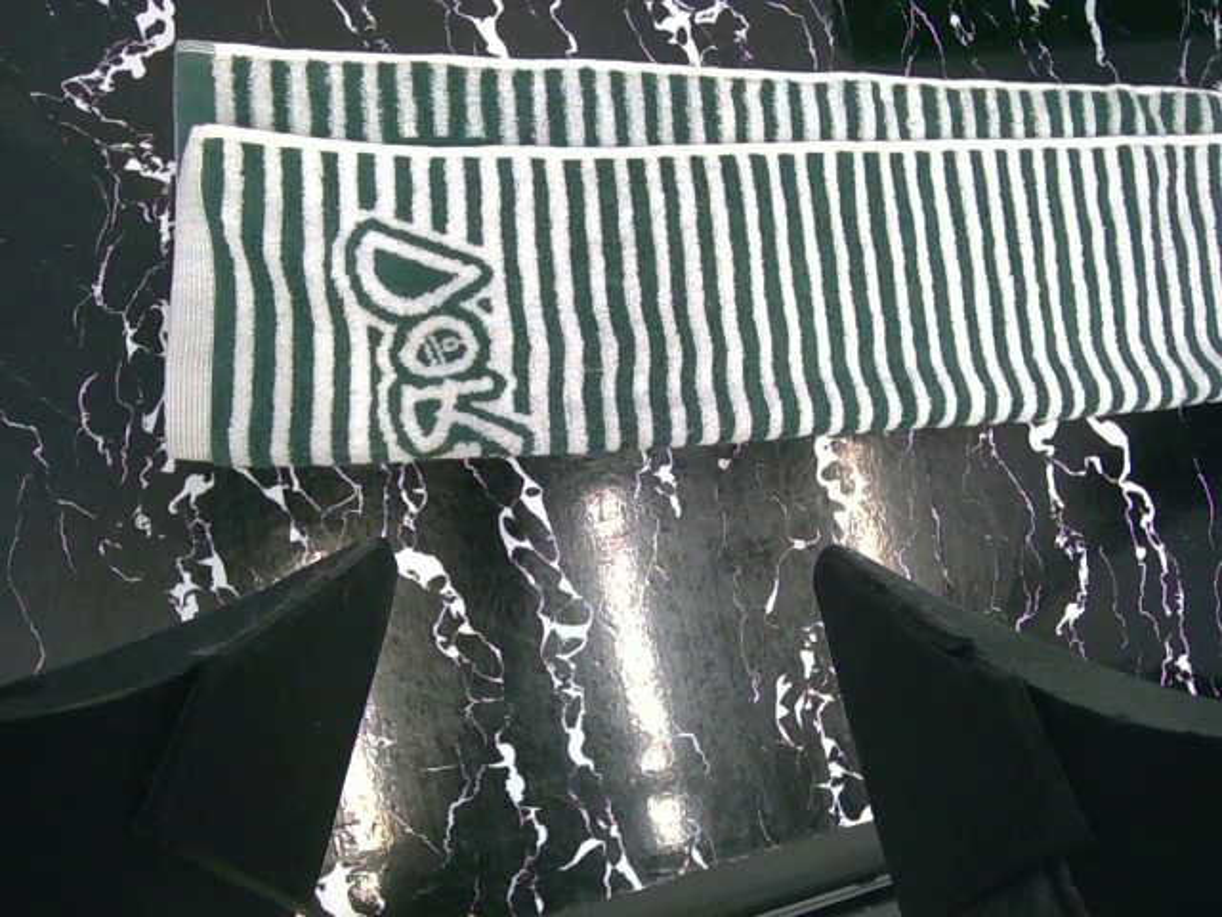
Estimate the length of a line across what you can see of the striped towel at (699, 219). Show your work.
True size ≈ 19.4 cm
Endpoints: (692, 442), (704, 71)
Apparent size = √((704 - 692)² + (442 - 71)²) = 371 px
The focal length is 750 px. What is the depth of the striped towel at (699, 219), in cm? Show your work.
Depth = focal length · true size / apparent size = 750 · 19.4 / 371 = 39.2 cm
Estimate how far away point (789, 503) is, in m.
0.383
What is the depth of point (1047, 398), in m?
0.409
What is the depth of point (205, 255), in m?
0.332
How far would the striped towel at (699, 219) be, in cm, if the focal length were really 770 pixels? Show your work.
Depth = focal length · true size / apparent size = 770 · 19.4 / 371 = 40.3 cm
